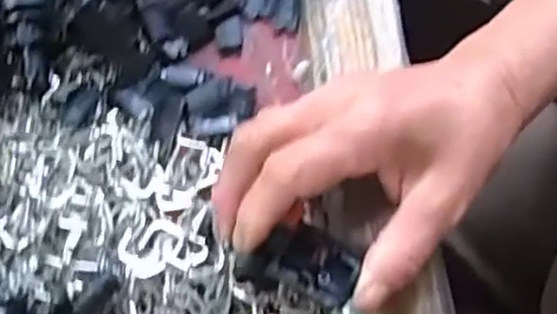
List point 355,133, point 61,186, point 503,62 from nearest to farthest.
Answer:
point 355,133, point 503,62, point 61,186

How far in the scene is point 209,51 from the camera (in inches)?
13.64

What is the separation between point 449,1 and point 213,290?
0.34 meters

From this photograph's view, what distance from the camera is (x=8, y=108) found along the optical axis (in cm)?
32.3

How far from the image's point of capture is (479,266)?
0.44 meters

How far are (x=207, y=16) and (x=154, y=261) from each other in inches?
4.99

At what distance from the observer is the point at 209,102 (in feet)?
1.09

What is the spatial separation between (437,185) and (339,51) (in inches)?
3.76

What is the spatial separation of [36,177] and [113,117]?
0.05 meters

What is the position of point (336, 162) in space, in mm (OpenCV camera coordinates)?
(20, 2, 251)

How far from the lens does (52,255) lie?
0.31m

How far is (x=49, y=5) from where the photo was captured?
31.6cm

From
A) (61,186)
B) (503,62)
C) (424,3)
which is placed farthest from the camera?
(424,3)

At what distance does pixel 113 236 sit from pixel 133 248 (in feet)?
0.04

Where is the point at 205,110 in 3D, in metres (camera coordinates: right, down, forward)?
(-0.036, -0.022, 0.331)

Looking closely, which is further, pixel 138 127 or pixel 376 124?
pixel 138 127

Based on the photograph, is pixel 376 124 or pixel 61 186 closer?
pixel 376 124

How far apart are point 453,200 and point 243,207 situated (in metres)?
0.08

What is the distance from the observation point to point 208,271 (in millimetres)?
313

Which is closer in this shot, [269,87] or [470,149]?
[470,149]

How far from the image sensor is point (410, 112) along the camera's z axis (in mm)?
261

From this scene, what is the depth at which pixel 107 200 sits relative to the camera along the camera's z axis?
322mm

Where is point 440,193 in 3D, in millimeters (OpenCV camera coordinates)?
(60, 14, 265)
